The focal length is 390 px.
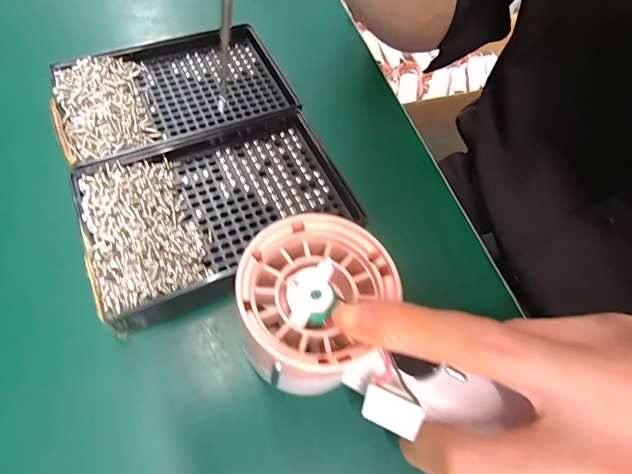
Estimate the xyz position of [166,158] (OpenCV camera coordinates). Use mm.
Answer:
(-85, -45, 220)

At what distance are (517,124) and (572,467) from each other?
252mm

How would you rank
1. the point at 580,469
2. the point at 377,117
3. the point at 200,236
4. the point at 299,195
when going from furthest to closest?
the point at 377,117 > the point at 299,195 > the point at 200,236 > the point at 580,469

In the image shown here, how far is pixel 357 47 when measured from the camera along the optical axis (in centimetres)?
29.2

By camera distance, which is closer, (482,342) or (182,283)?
(482,342)

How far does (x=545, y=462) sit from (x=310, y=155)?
0.179 metres

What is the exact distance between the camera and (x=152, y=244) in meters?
0.185

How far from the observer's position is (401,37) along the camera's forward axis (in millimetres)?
287

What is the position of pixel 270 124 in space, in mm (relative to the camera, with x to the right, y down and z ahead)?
(-29, -69, 241)

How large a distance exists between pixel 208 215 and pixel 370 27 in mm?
169

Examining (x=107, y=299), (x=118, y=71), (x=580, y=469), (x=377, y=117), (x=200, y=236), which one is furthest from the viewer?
(x=377, y=117)

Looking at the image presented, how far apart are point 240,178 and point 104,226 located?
0.075 meters

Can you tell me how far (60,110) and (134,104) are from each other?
0.131 feet

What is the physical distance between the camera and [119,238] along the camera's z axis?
18.2 cm

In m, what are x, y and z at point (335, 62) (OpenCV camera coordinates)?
(0.014, -0.130, 0.296)

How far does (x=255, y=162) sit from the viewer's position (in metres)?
0.229

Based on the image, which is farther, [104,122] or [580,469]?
[104,122]

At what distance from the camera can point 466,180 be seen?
378 mm

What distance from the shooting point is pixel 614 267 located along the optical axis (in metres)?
0.252

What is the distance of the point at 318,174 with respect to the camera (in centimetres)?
23.0

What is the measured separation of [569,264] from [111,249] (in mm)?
274

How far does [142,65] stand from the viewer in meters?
0.254

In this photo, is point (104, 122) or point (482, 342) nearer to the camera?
point (482, 342)
